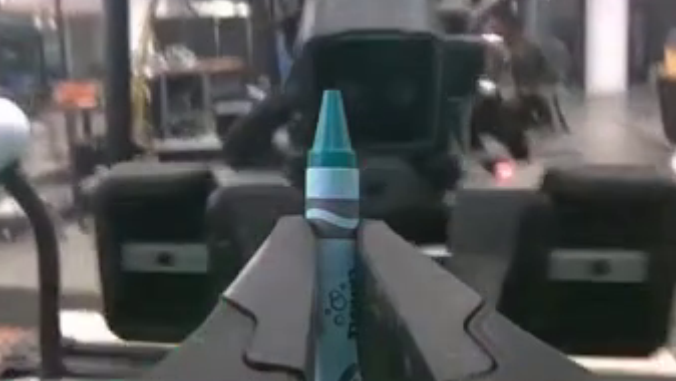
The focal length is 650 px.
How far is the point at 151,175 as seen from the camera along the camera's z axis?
0.705ft

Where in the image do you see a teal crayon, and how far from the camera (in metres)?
[331, 201], 0.104 metres

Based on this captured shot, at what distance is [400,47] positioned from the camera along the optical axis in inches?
8.28

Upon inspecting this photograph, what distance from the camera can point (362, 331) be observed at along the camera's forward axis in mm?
90

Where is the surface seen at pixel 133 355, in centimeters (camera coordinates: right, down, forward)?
(-23.9, 19.2, 75.2)

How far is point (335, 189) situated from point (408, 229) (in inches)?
4.80

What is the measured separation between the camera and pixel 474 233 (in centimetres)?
19.8

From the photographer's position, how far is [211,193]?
211 millimetres

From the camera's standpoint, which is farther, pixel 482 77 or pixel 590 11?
pixel 590 11

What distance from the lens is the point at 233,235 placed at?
202 millimetres

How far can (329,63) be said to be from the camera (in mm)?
214

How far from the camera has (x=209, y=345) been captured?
0.215 ft

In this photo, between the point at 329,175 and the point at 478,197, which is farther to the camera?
the point at 478,197

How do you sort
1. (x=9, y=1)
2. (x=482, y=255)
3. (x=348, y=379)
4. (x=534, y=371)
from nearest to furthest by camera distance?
(x=534, y=371), (x=348, y=379), (x=482, y=255), (x=9, y=1)

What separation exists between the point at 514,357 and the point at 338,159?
0.158ft

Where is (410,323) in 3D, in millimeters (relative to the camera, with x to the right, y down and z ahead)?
(8, 14, 72)

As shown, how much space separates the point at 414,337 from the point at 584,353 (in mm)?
172

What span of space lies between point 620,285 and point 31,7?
468.2cm
